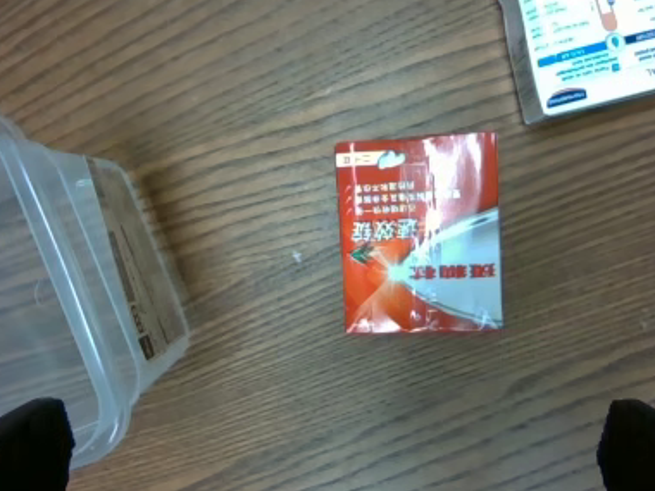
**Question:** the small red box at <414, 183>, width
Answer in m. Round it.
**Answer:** 0.07 m

